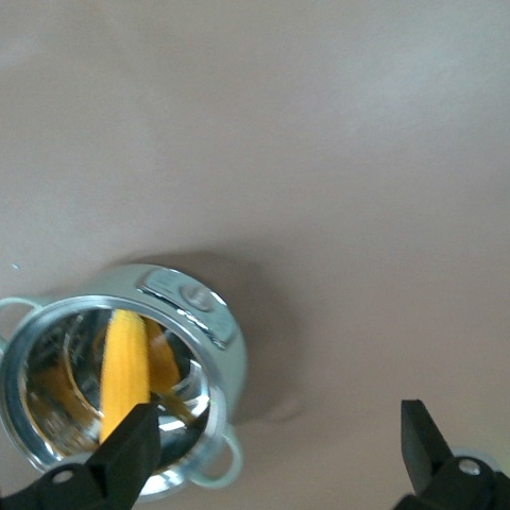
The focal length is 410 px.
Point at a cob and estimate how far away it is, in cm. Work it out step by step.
Pixel: (123, 372)
Edges: (101, 376), (149, 377)
Size in the image = sqrt((149 - 101)^2 + (377 - 376)^2) = 48 px
Actual size: about 5.2 cm
Distance = focal length * actual size / size in the image = 410 * 5.2 / 48 = 44.4 cm
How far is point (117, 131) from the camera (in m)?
0.491
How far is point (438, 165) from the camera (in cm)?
49.8
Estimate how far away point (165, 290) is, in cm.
42.9
